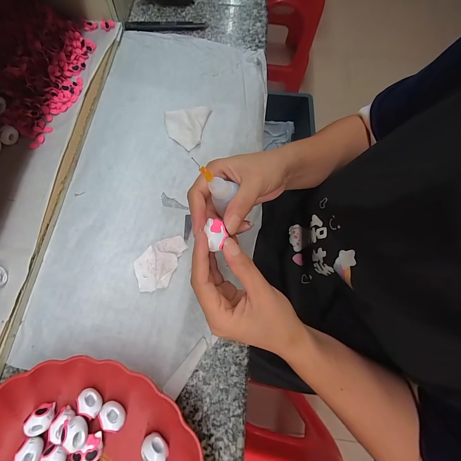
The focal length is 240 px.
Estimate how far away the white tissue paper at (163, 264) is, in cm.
29.2
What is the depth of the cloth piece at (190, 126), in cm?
36.2
